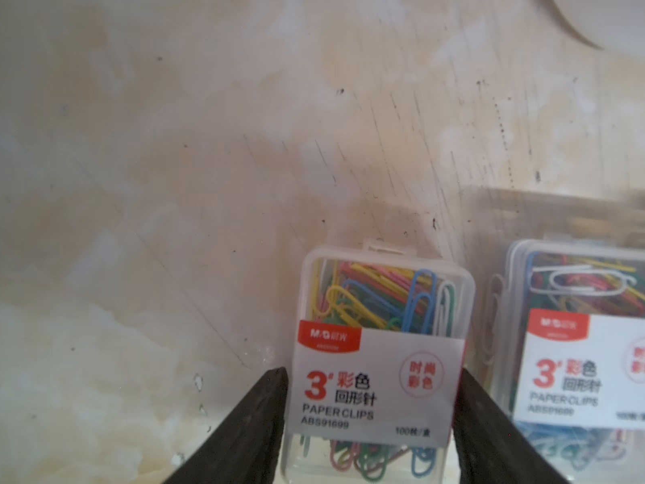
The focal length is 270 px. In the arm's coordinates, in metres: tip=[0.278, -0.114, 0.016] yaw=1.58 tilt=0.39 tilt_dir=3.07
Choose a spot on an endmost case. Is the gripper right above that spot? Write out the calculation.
Endmost case: pixel (380, 335)
Going straight down, the gripper lands at: (361, 386)
Offset right in the image ≈ 0.004 m
Offset up in the image ≈ 0.026 m
Image right, in the arm's axes = (cos(yaw), sin(yaw)) = (cos(1.58), sin(1.58)) = (-0.009, 1.000)
Image up, in the arm's axes = (-sin(yaw), cos(yaw)) = (-1.000, -0.009)
Move = offset right · image right + offset up · image up = 0.004 · (-0.009, 1.000) + 0.026 · (-1.000, -0.009) = (-0.026, 0.004) m
Goal = tip + move = (0.278, -0.114) + (-0.026, 0.004) = (0.252, -0.110) m
Distance to move = √((-0.026)² + 0.004²) = 0.026 m
Lined up (within 0.02 m)? 0.026 ≥ 0.02, so no
